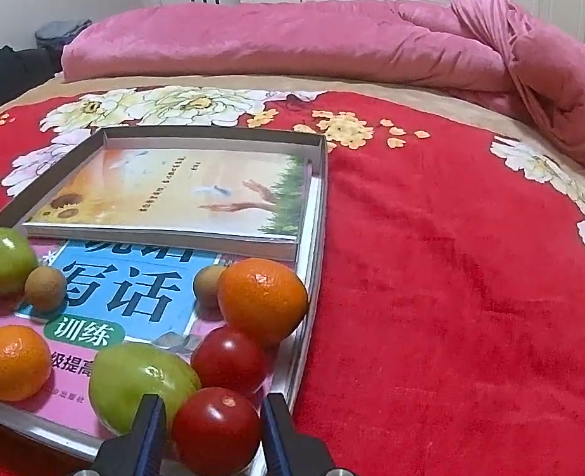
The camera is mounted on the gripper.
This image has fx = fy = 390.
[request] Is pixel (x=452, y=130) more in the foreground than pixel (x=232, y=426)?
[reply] Nope
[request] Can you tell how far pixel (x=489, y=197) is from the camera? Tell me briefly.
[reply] The distance between the lens and pixel (x=489, y=197) is 30.7 centimeters.
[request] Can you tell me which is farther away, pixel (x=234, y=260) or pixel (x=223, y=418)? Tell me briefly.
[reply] Comparing pixel (x=223, y=418) and pixel (x=234, y=260), the more distant object is pixel (x=234, y=260).
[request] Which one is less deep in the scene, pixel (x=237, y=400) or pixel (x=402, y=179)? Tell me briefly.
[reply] Comparing pixel (x=237, y=400) and pixel (x=402, y=179), the smaller distance from the camera belongs to pixel (x=237, y=400).
